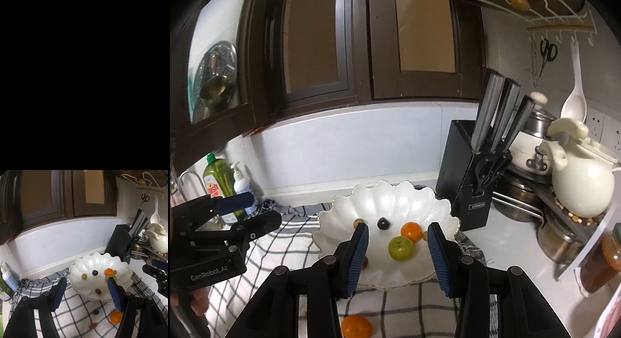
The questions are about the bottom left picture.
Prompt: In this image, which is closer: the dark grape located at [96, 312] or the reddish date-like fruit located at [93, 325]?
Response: the reddish date-like fruit

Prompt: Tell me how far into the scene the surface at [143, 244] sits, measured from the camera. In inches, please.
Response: 15.6 inches

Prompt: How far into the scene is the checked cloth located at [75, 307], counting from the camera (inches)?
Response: 10.1 inches

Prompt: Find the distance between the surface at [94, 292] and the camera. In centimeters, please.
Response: 29.9 centimeters

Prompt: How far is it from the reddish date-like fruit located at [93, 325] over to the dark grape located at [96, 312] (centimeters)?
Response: 5.5 centimeters

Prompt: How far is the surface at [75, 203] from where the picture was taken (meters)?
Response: 0.378 meters

